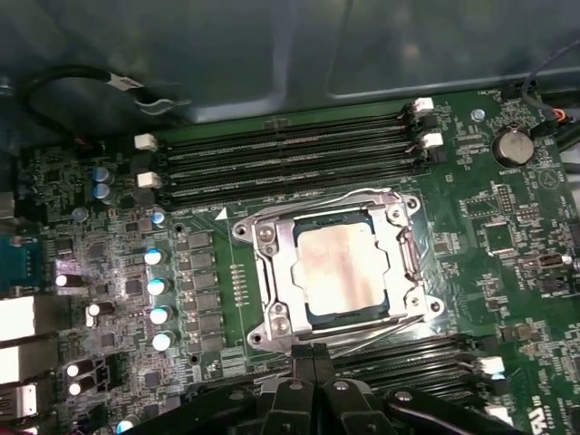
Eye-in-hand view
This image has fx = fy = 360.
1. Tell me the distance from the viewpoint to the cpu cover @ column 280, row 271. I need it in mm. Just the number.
181
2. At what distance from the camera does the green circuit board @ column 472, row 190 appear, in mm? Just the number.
202
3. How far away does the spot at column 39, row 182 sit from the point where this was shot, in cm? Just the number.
18.9
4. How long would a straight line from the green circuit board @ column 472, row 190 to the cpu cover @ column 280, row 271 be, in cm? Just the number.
11.8
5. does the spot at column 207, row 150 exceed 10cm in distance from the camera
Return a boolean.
True
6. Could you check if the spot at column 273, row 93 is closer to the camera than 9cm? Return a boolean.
False
